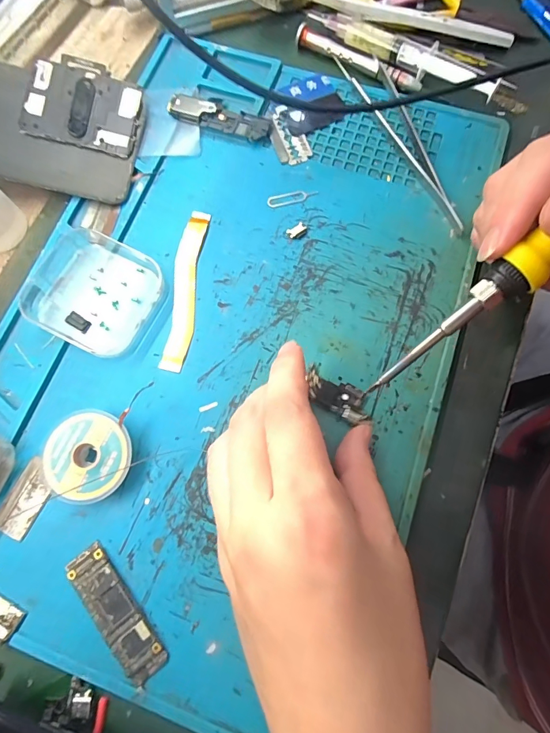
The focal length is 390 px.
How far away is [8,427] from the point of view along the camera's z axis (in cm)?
20.7

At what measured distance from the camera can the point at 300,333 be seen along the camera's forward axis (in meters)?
0.223

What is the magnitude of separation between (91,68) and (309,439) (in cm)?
27.1

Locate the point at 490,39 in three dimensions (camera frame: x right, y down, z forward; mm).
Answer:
(149, -225, 267)

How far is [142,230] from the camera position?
24.2cm

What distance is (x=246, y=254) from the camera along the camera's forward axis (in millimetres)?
237

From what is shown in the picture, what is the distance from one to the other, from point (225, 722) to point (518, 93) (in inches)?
15.86

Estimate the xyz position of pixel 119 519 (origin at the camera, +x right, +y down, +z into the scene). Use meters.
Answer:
(-0.080, 0.078, 0.198)

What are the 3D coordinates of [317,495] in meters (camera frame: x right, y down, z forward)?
(0.015, 0.044, 0.134)

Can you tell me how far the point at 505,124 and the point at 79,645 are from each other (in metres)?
0.385

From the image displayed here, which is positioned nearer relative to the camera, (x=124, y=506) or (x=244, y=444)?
(x=244, y=444)

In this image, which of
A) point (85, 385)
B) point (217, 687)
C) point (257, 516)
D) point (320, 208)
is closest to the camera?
point (257, 516)

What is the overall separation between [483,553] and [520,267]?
0.333 metres

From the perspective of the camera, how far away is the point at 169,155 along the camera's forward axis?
0.824ft

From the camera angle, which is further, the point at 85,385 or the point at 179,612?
the point at 85,385

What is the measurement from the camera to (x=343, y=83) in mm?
265

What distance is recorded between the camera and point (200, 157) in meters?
0.253

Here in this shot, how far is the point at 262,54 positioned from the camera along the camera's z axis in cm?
26.9

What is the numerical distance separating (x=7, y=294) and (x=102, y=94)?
0.460 feet

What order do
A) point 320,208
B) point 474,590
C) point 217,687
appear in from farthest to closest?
1. point 474,590
2. point 320,208
3. point 217,687

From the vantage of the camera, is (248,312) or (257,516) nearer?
(257,516)

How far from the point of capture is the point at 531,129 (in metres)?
0.255
